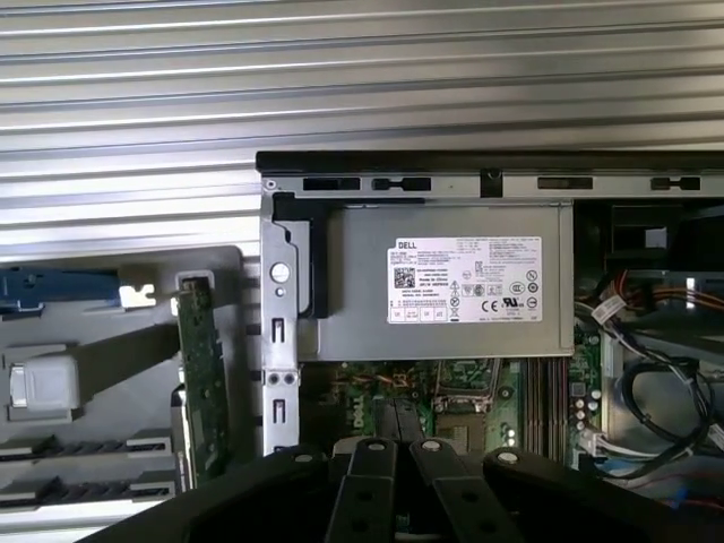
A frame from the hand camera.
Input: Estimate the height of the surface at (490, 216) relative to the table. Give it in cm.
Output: roughly 14.8 centimeters
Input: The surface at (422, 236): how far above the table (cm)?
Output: roughly 14.9 centimeters
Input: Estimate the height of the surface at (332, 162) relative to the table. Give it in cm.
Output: roughly 16.2 centimeters
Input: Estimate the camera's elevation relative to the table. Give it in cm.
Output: roughly 37.3 centimeters
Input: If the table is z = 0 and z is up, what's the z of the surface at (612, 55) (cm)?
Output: roughly 0.0 centimeters
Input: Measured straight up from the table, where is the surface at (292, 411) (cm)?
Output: roughly 16.4 centimeters
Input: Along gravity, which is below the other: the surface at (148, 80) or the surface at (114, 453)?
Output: the surface at (148, 80)
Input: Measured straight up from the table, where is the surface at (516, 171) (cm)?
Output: roughly 15.9 centimeters
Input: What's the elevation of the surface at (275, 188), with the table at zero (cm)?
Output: roughly 16.1 centimeters
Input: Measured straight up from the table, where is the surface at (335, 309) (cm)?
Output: roughly 15.0 centimeters
